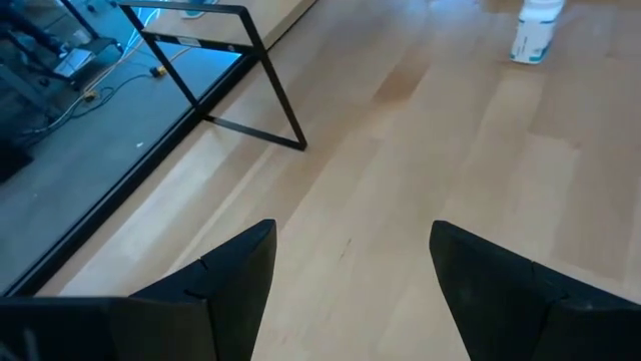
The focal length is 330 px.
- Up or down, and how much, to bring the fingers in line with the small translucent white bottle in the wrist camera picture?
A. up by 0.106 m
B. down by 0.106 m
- A. up by 0.106 m
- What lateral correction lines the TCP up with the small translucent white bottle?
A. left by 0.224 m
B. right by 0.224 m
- B. right by 0.224 m
